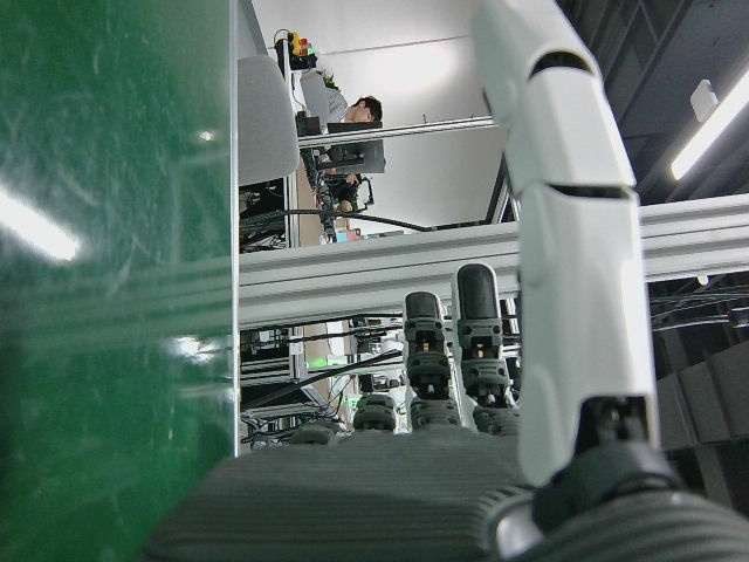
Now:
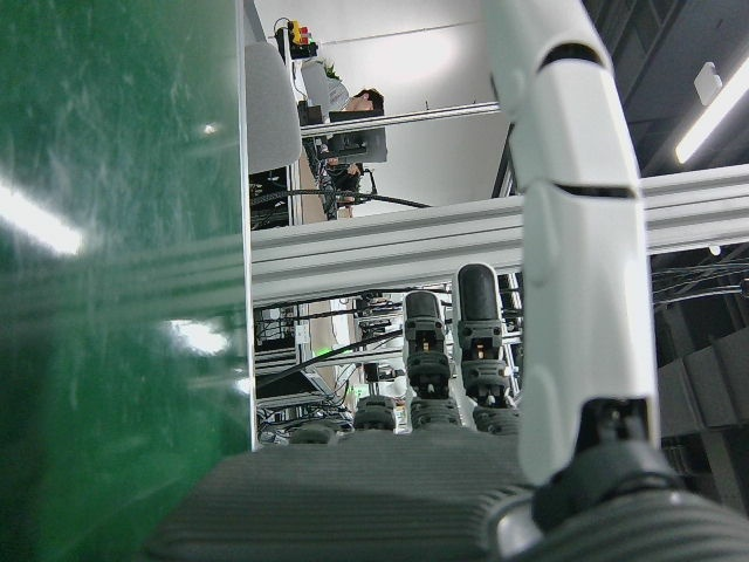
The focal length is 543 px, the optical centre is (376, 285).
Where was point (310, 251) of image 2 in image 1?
[302, 274]
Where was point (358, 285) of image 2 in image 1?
[351, 309]
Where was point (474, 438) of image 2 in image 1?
on the gripper
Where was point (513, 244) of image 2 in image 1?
[510, 269]
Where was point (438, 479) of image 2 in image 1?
on the gripper
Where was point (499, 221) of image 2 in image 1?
[491, 248]
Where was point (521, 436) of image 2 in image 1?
on the gripper
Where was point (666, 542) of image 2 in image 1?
on the gripper
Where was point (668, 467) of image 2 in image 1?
on the gripper
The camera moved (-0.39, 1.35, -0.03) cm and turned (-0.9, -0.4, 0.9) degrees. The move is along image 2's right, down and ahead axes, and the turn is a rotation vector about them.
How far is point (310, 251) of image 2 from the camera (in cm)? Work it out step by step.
Match in image 1: (302, 274)
Lens distortion: small
With the camera's turn undone = (302, 274) rotated by (0.9, 0.4, -0.9) degrees = (306, 267)
Disparity in y = 267 - 251 = 16 px
Pixels from centre = 267 - 285 = -18 px
Depth = (focal length × move down - pixels from centre × move ahead) / disparity = (543 × 1.35 - (-18) × (-0.03)) / 16 = (733.05 - 0.54) / 16 = 732.51 / 16 = 45.8 cm
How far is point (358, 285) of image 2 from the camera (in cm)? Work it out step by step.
Match in image 1: (351, 309)
Lens distortion: small
With the camera's turn undone = (351, 309) rotated by (0.9, 0.4, -0.9) degrees = (355, 301)
Disparity in y = 301 - 285 = 16 px
Pixels from centre = 301 - 285 = 16 px
Depth = (focal length × move down - pixels from centre × move ahead) / disparity = (543 × 1.35 - 16 × (-0.03)) / 16 = (733.05 - (-0.48)) / 16 = 733.53 / 16 = 45.8 cm
